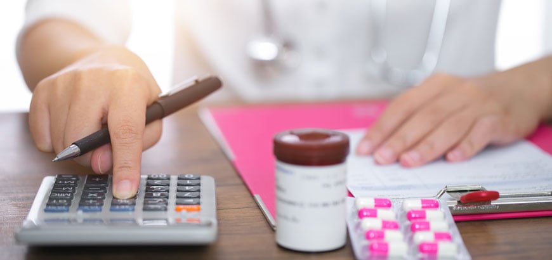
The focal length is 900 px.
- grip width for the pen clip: 5 mm
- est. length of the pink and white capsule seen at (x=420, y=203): 20 mm
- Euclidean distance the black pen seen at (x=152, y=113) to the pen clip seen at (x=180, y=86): 35 mm
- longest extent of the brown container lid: 37 mm
